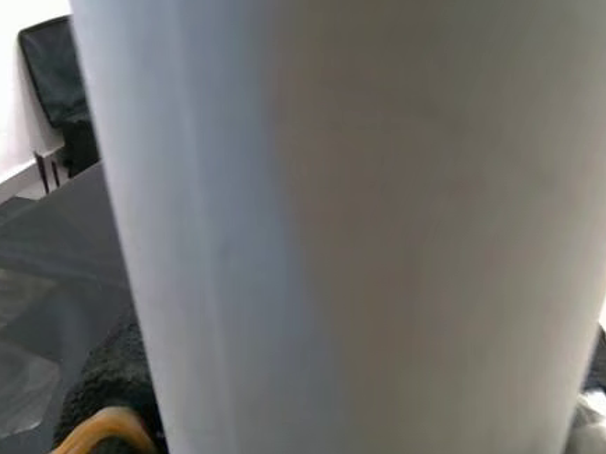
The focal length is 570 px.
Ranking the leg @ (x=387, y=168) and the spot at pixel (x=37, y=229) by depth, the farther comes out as the spot at pixel (x=37, y=229).
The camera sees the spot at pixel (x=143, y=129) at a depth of 55 mm.
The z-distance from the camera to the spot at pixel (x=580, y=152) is 53 mm.
